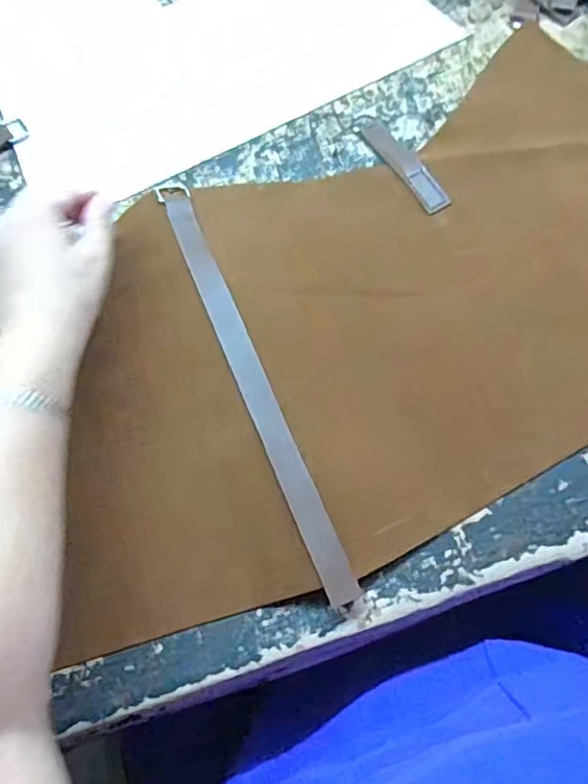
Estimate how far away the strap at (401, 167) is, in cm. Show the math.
Endpoints: (364, 118), (443, 209)
Actual span: about 9.2 cm
Span in pixels = sqrt((443 - 364)^2 + (209 - 118)^2) = 121 px
Focal length: about 600 px
Depth = focal length * actual span / span in pixels = 600 * 9.2 / 121 = 45.6 cm
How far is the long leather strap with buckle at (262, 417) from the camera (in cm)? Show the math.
Endpoints: (168, 188), (350, 607)
Actual span: about 30.5 cm
Span in pixels = sqrt((350 - 168)^2 + (607 - 188)^2) = 457 px
Depth = focal length * actual span / span in pixels = 600 * 30.5 / 457 = 40.0 cm
